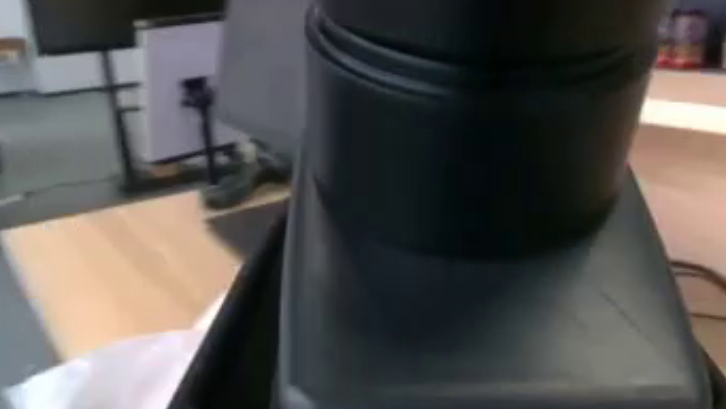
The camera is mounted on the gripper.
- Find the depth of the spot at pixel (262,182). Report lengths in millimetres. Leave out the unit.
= 993
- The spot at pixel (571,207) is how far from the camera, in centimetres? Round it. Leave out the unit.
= 7
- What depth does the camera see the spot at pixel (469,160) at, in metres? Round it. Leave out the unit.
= 0.06
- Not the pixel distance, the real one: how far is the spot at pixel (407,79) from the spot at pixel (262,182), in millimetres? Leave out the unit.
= 942
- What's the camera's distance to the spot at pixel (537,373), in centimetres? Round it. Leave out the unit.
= 6
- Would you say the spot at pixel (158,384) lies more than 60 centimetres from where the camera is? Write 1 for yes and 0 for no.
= 0
